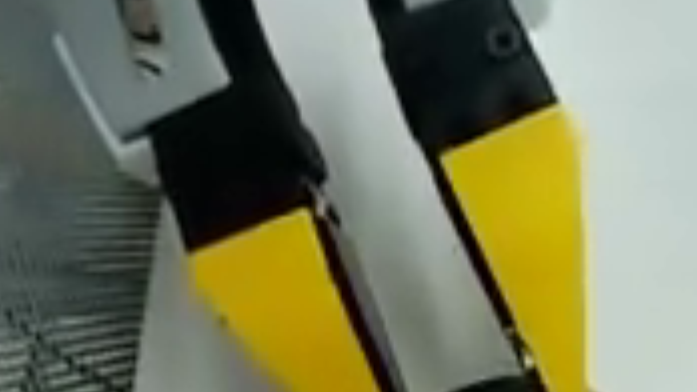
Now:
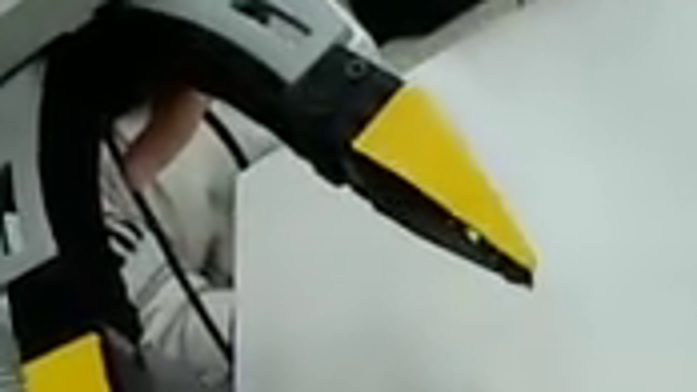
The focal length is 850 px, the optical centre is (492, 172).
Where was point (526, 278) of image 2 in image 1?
moved
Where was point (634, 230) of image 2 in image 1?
[661, 16]
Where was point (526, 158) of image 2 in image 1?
out of view
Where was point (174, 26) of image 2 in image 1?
moved
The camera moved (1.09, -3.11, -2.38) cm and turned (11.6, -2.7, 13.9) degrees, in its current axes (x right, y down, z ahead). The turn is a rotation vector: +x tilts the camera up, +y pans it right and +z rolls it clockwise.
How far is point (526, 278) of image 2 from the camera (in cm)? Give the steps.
Match in image 1: it moved, so can't triangulate
Estimated depth ≈ 18.0 cm
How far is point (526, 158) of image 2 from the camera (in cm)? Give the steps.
Match in image 1: out of view, so can't triangulate
Estimated depth ≈ 40.5 cm
